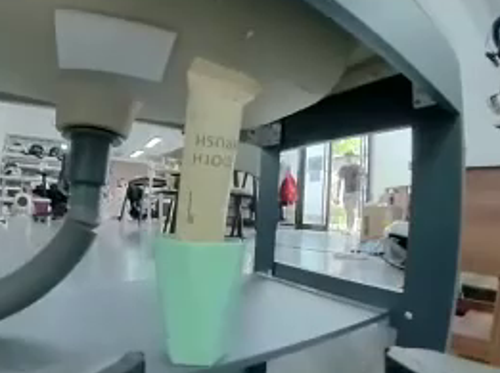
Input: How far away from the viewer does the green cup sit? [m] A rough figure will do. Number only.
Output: 0.19
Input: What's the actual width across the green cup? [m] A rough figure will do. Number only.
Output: 0.06
